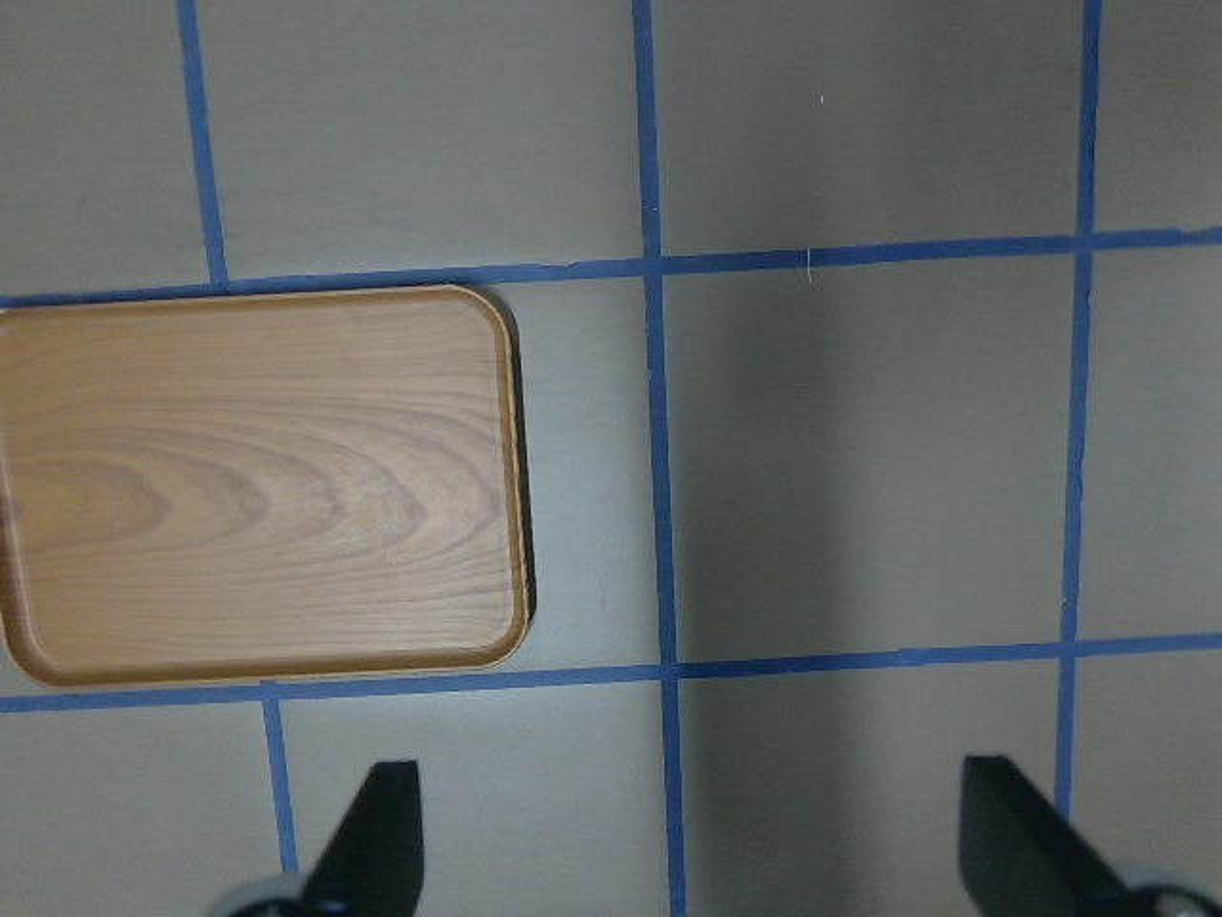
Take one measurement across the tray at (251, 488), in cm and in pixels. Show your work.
Real size ≈ 22.6 cm
Edges: (251, 298), (271, 678)
Apparent size = √((271 - 251)² + (678 - 298)²) = 381 px
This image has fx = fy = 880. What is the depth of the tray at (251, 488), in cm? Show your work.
Depth = focal length × real size / apparent size = 880 × 22.6 / 381 = 52.2 cm
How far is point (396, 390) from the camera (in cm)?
50.5
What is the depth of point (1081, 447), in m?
0.514
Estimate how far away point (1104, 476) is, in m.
0.517
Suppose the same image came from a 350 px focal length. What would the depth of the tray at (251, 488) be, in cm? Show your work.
Depth = focal length × real size / apparent size = 350 × 22.6 / 381 = 20.8 cm
